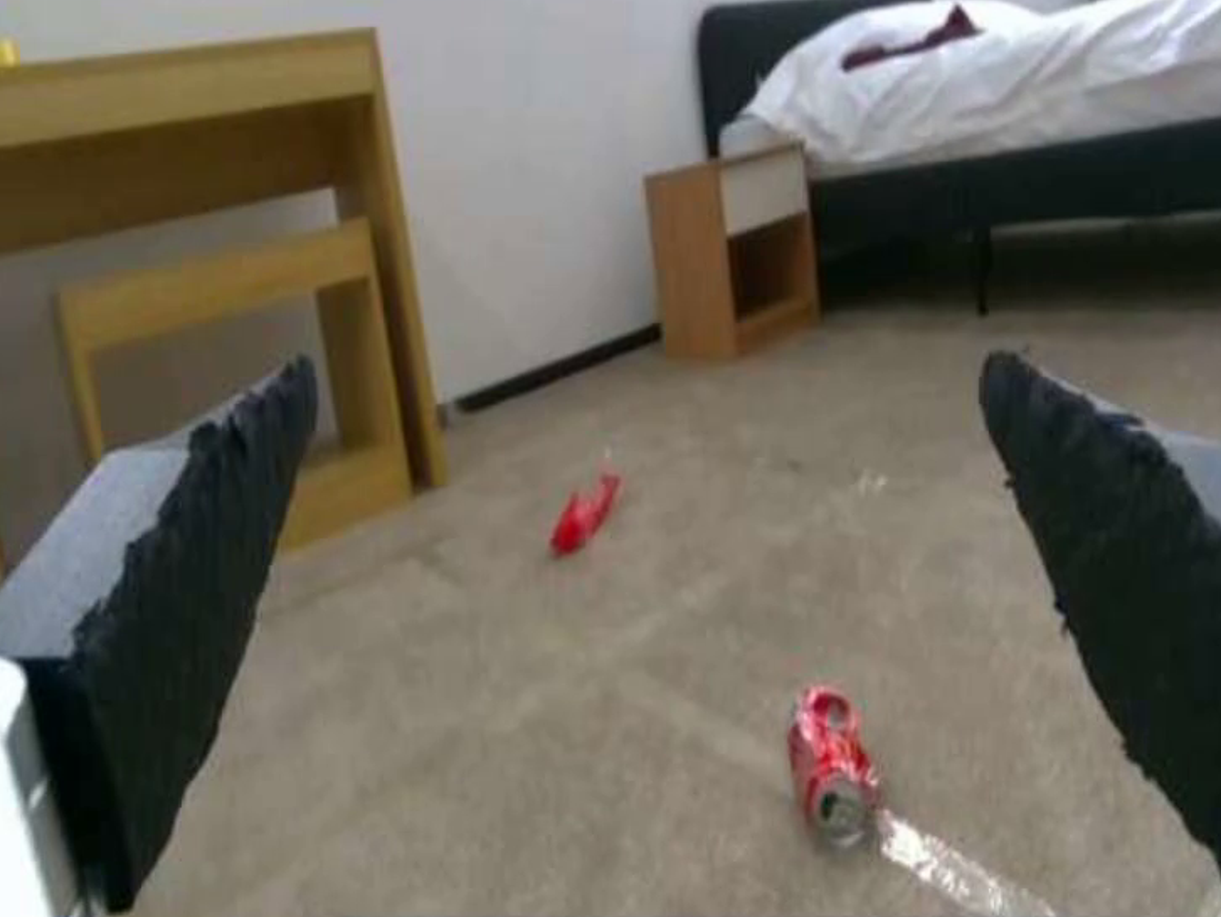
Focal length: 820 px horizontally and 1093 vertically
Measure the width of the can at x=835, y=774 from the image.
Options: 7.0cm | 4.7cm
7.0cm
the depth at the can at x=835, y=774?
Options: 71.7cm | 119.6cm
71.7cm
